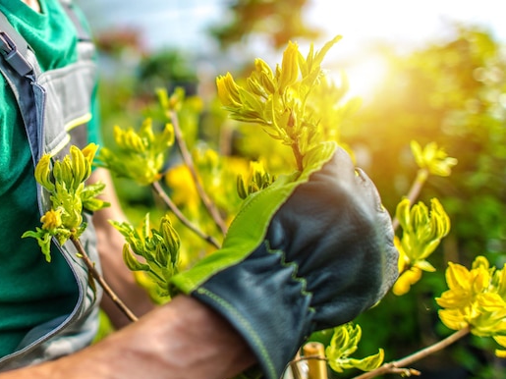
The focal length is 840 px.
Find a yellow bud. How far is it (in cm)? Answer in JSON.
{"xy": [289, 67], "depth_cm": 59.5}
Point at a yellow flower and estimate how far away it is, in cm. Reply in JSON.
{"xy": [280, 98], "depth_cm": 60.7}
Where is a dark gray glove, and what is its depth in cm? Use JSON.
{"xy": [297, 264], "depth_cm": 59.7}
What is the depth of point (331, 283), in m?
0.598
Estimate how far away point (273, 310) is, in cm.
57.4
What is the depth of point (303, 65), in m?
0.596
